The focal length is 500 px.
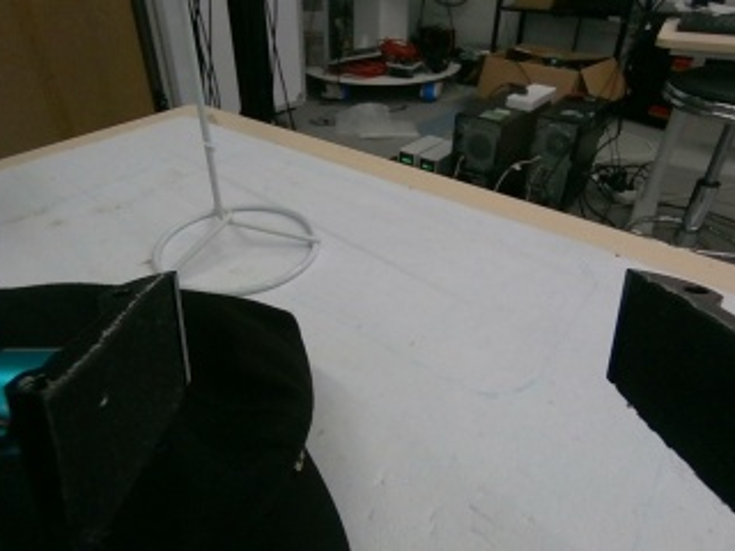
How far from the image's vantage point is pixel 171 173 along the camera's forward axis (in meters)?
0.54

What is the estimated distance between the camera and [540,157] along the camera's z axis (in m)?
1.67

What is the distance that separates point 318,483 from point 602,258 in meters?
0.30

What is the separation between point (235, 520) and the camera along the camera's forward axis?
0.18m

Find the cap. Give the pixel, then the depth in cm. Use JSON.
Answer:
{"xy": [237, 389], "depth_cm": 20.5}

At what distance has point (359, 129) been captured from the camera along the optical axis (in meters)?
2.48

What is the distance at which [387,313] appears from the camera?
350 millimetres

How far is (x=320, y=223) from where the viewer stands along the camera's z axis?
45.0 centimetres

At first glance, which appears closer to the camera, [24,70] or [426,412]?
[426,412]

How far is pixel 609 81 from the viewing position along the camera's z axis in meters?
2.39

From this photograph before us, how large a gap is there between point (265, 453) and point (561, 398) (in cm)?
17.9

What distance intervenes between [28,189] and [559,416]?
542 mm

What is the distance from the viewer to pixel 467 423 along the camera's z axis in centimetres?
27.5

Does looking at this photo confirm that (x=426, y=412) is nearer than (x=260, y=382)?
No

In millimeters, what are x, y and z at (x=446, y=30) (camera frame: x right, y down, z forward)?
(477, -1482, 3033)

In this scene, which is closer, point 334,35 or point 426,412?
point 426,412

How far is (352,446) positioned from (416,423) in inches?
1.49

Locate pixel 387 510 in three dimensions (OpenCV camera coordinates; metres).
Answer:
(0.009, 0.110, 0.233)
